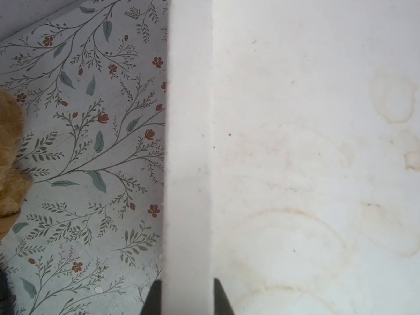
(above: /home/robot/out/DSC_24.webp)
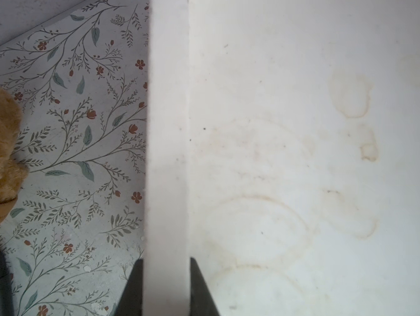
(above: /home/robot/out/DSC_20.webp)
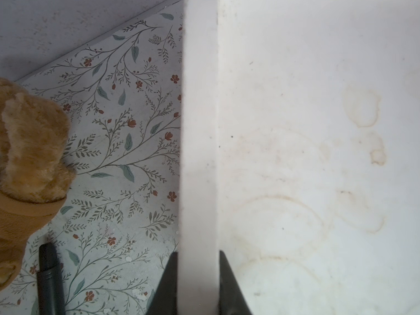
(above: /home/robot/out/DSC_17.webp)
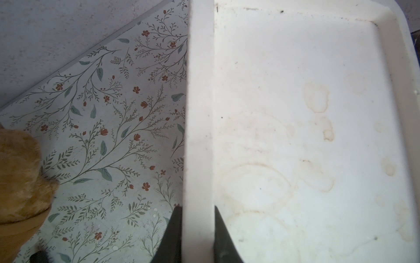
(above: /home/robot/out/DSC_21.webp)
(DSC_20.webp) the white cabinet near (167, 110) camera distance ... 7.3 cm
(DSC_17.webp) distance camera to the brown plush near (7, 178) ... 23.5 cm
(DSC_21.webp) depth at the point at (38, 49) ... 30.2 cm
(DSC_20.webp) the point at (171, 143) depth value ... 7.2 cm
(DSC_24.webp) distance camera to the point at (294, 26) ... 11.8 cm
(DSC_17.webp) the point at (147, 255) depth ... 31.6 cm
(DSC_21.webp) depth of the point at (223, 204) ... 10.5 cm
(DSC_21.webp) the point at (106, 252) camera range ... 29.0 cm
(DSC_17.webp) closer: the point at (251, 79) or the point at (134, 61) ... the point at (251, 79)
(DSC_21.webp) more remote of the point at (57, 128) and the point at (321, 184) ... the point at (57, 128)
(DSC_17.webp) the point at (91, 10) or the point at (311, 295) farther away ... the point at (91, 10)
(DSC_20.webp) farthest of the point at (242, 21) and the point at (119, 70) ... the point at (119, 70)
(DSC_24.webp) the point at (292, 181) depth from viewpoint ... 11.1 cm
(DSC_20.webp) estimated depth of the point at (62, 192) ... 29.7 cm
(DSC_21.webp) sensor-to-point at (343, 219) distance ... 10.7 cm
